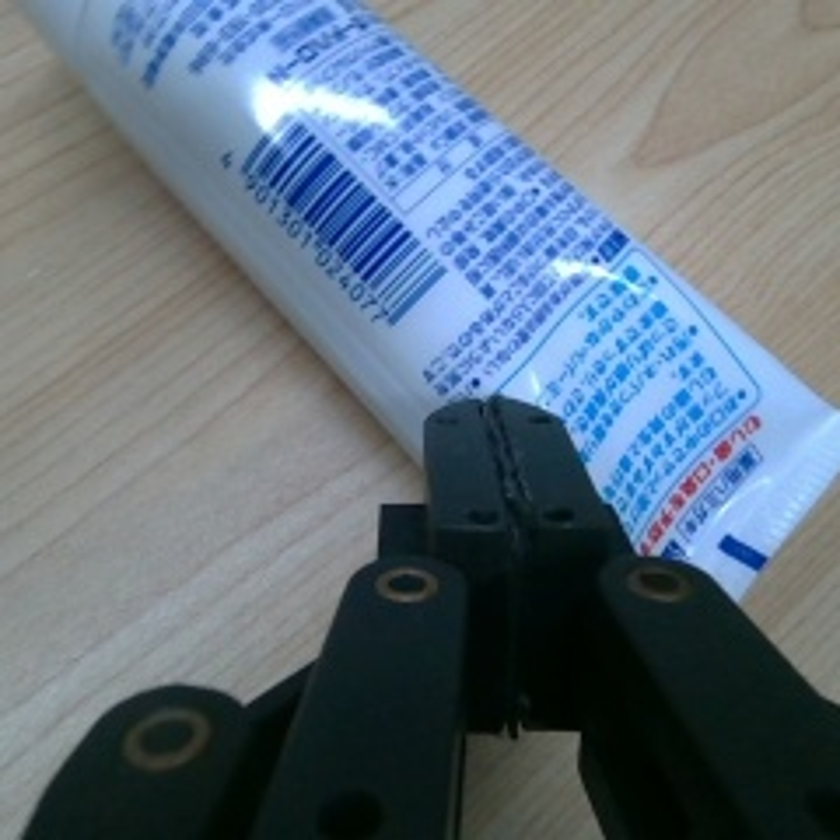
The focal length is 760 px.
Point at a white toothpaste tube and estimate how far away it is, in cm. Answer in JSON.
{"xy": [460, 281], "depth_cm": 11.0}
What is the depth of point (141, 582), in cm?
11.7
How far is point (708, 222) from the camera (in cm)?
14.6
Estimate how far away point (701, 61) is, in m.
0.159
